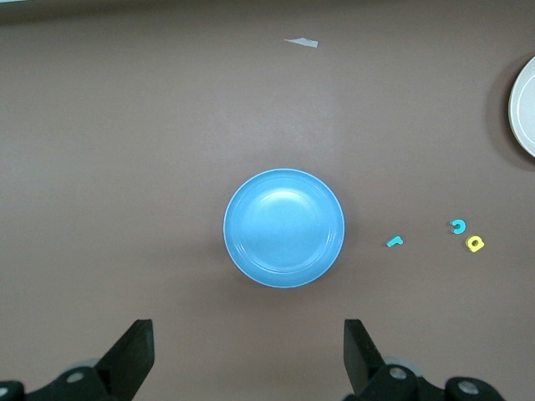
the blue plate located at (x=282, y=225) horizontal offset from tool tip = 3.1 cm to the right
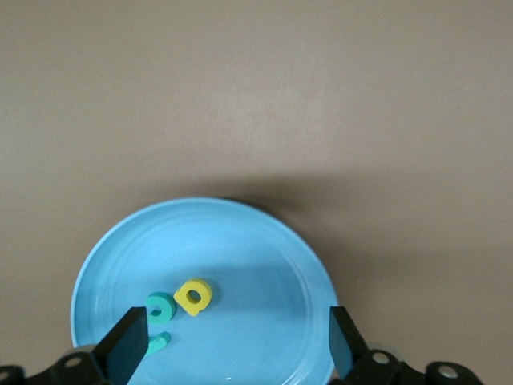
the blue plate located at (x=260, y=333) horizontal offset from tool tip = 1.2 cm to the right
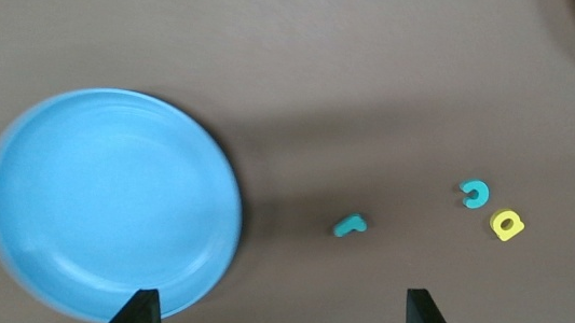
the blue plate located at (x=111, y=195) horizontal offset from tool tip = 15.6 cm to the left
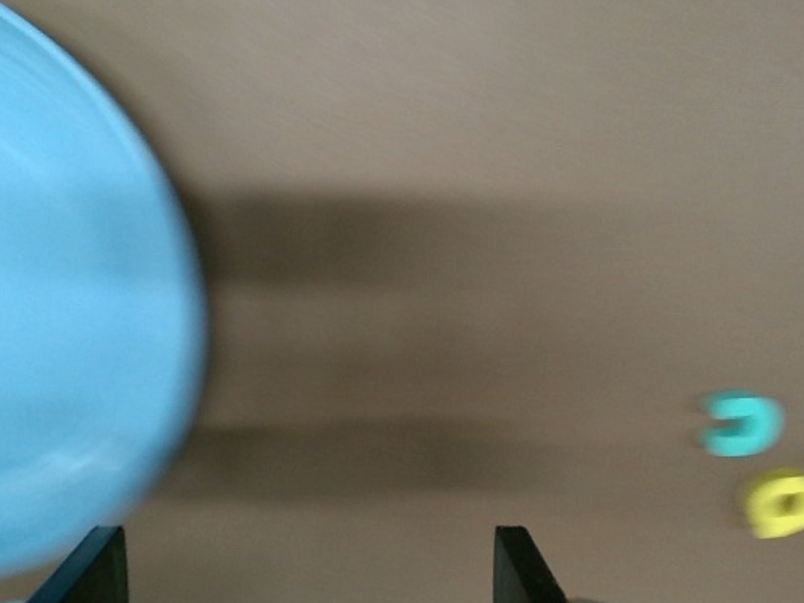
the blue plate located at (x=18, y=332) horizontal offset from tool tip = 10.2 cm to the left
